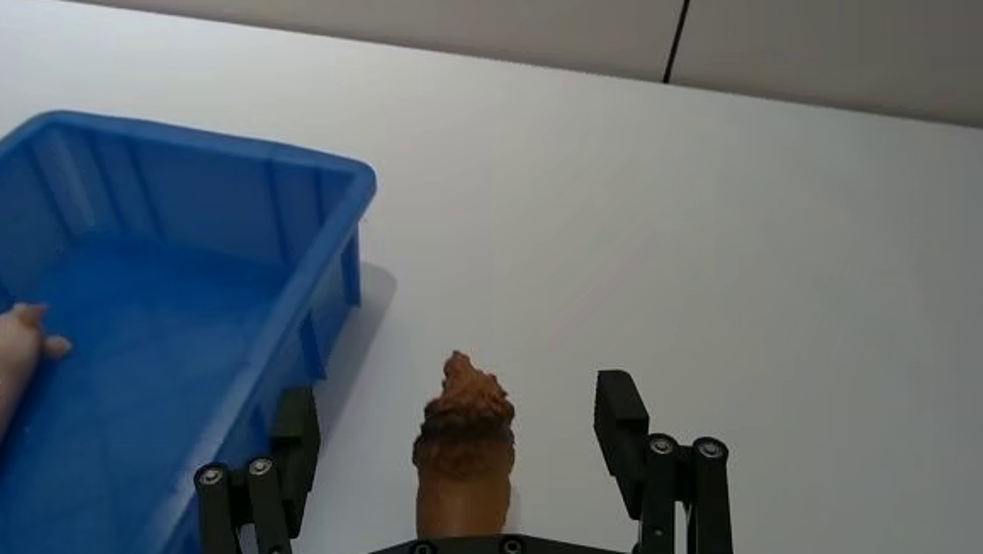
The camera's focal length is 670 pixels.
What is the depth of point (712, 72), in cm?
50.9
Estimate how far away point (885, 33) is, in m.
0.46
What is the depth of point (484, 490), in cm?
20.9
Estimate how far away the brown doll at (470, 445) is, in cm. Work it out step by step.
Real span: about 3.3 cm
Edges: (413, 445), (515, 445)
Apparent span = 515 - 413 = 102 px
Distance = focal length * real span / apparent span = 670 * 3.3 / 102 = 21.7 cm
